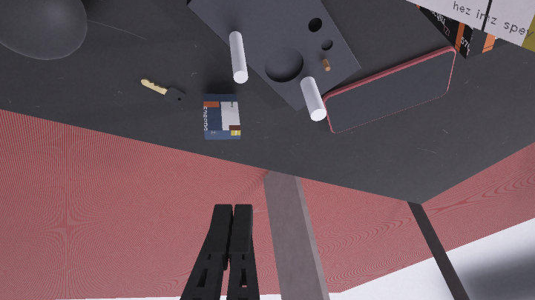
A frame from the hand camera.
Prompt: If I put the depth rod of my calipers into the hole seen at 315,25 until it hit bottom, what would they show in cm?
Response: 1

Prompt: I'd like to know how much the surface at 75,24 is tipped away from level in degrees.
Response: 66

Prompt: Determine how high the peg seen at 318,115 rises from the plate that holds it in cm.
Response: 5

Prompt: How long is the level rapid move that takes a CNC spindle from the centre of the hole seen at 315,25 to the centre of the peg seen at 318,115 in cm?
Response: 7

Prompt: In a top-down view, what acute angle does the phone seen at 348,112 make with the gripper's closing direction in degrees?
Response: 22

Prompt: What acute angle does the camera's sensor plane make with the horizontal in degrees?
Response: 51

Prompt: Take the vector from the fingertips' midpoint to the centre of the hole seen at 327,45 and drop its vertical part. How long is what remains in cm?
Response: 12

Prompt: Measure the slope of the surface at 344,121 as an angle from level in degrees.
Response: 0

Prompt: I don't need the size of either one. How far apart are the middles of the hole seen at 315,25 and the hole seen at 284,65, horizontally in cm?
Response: 5

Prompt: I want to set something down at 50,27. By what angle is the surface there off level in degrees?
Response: 37

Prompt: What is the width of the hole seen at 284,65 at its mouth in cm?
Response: 4

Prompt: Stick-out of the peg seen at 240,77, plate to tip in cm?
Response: 6

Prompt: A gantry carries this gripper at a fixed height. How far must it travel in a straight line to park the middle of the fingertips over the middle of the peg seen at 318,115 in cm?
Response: 13

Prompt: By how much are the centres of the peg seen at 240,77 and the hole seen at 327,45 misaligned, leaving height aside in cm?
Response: 9

